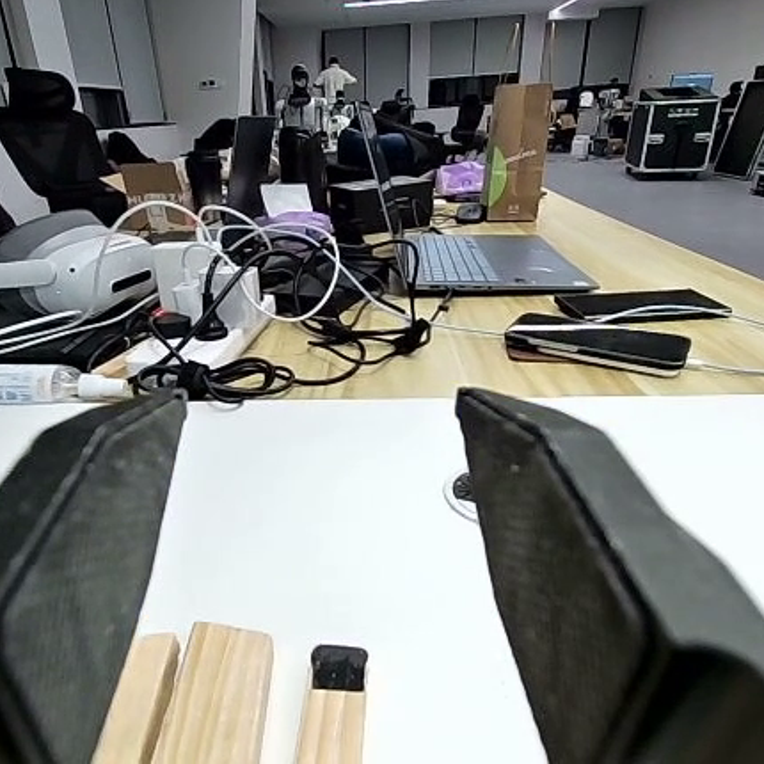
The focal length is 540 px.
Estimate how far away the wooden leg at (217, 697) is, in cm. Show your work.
Actual span ≈ 3.5 cm
Endpoints: (175, 692), (264, 704)
Apparent span = √((264 - 175)² + (704 - 692)²) = 90 px
Depth = focal length · actual span / apparent span = 540 · 3.5 / 90 = 21.0 cm
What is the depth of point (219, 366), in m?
0.491
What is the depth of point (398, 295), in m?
0.731
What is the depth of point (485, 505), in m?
0.088
